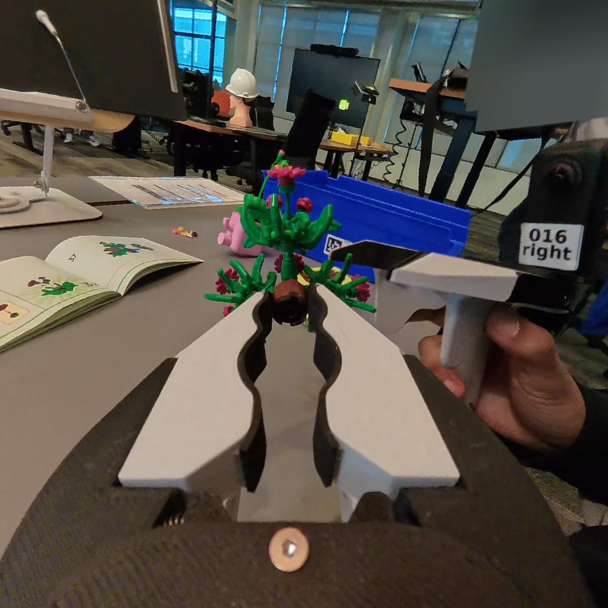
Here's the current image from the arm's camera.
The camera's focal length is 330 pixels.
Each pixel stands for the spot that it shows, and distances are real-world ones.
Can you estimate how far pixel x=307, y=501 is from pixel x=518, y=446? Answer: 16.0 cm
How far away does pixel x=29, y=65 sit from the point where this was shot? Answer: 35.8 cm
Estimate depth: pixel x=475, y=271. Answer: 16.0 cm
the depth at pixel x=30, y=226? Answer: 40.9 cm
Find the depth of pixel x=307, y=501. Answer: 17.8 cm
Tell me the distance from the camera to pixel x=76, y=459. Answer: 6.3 cm
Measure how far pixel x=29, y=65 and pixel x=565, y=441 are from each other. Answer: 59.6 cm
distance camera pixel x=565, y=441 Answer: 22.2 cm
